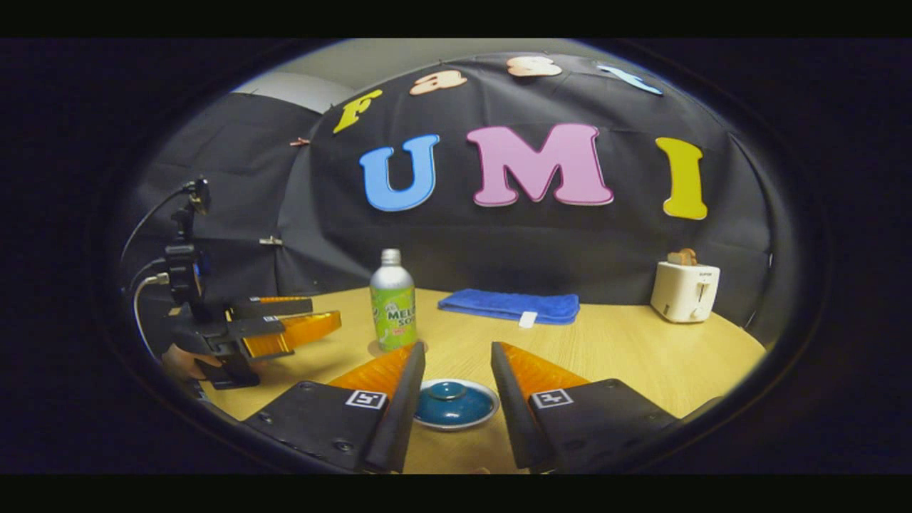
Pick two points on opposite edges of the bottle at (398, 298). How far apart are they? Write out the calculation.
Real size ≈ 6.5 cm
Edges: (371, 302), (415, 297)
Size in the image = √((415 − 371)² + (302 − 297)²) = 44 px
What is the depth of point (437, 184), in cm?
59.5
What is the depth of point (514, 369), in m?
0.105
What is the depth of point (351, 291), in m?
0.747
